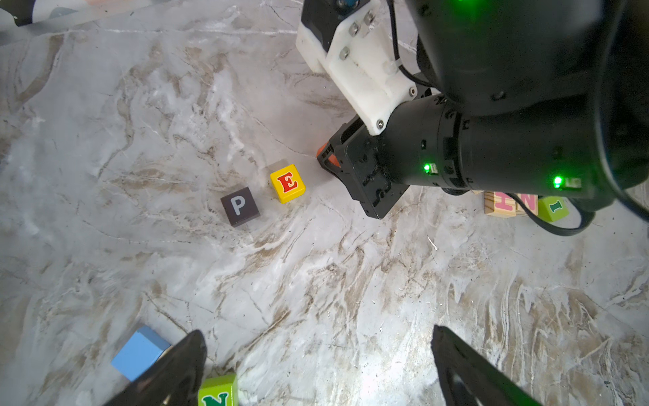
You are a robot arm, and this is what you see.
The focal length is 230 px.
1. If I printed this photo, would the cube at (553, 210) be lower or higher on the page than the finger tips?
higher
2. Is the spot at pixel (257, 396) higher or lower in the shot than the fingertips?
lower
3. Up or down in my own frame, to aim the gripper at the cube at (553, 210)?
down
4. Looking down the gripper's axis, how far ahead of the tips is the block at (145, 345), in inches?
2.5
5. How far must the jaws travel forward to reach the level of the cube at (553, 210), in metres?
0.191
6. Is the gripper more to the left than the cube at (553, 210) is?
yep
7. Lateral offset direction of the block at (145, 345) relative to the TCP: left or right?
left
